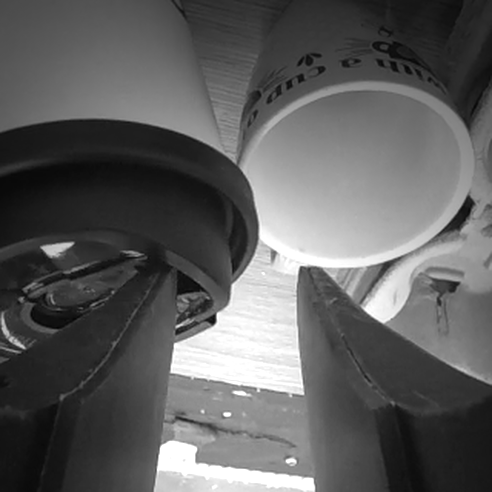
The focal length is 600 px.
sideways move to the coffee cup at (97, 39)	0.03 m left
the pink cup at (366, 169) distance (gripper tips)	0.08 m
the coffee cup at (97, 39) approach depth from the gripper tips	0.05 m
